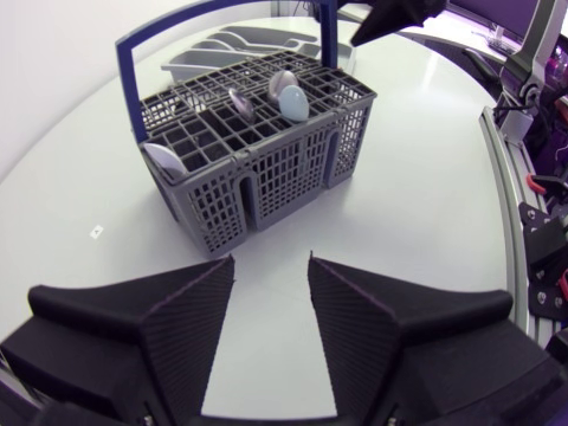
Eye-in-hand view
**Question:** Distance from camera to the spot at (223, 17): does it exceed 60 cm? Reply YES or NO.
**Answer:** YES.

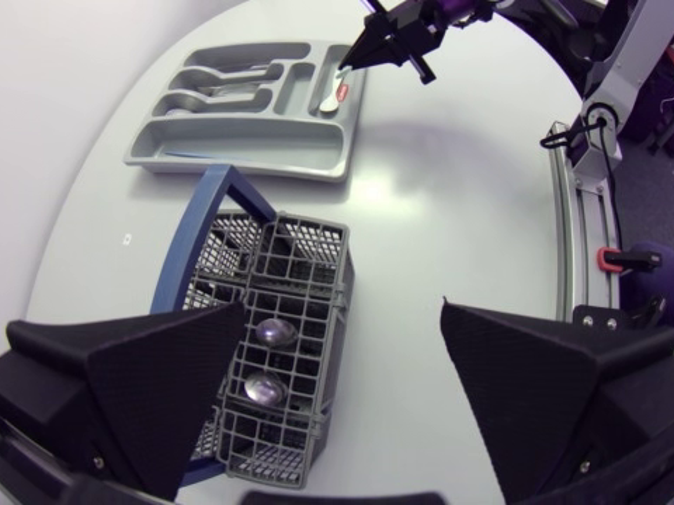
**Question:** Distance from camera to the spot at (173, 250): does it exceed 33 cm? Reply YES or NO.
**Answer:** NO.

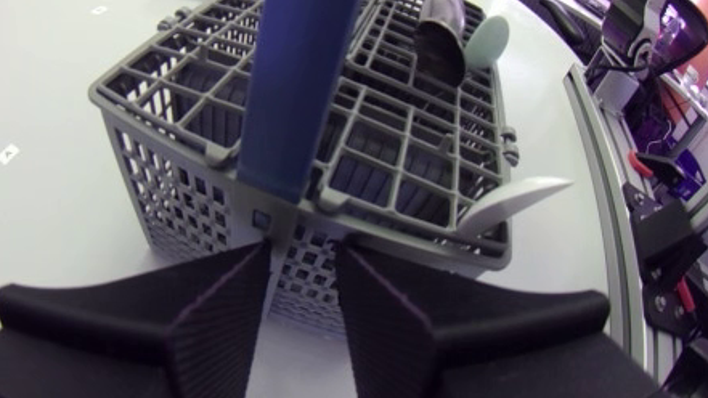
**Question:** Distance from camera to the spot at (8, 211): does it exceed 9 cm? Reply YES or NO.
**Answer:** YES.

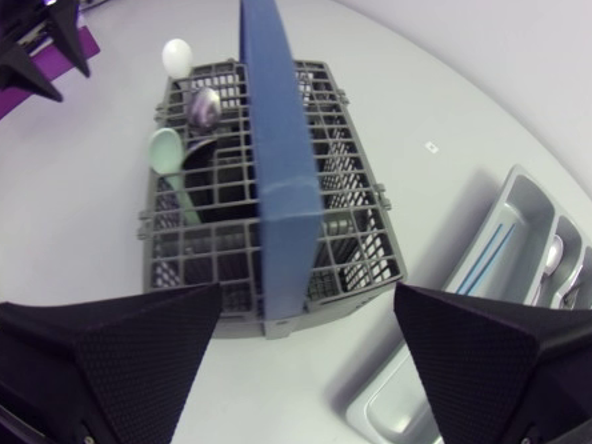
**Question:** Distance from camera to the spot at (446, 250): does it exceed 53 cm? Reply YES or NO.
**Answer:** NO.

